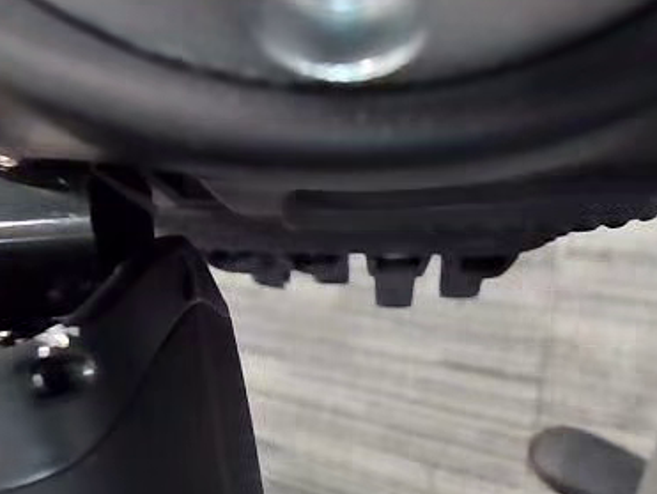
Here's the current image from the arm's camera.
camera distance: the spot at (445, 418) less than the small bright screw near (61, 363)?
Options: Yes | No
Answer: No
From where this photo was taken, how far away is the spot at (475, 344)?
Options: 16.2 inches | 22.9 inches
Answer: 22.9 inches
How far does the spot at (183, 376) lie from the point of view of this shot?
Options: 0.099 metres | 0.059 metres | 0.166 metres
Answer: 0.059 metres
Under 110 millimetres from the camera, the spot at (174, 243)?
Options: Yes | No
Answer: Yes
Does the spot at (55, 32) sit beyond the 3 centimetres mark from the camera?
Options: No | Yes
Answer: Yes
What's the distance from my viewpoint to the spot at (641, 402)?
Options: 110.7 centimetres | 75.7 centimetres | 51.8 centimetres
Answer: 51.8 centimetres
